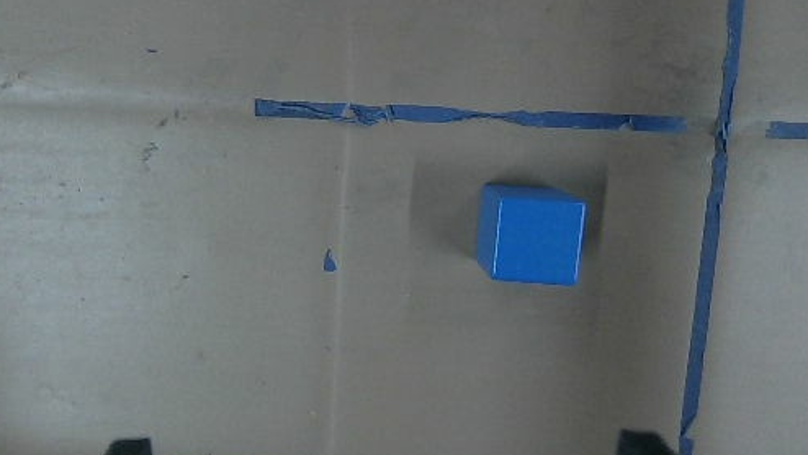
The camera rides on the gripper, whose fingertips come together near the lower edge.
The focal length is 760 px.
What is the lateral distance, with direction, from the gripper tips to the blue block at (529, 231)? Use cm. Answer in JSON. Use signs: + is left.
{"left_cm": -10.3}

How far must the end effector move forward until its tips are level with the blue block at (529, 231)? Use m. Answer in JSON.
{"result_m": 0.270}

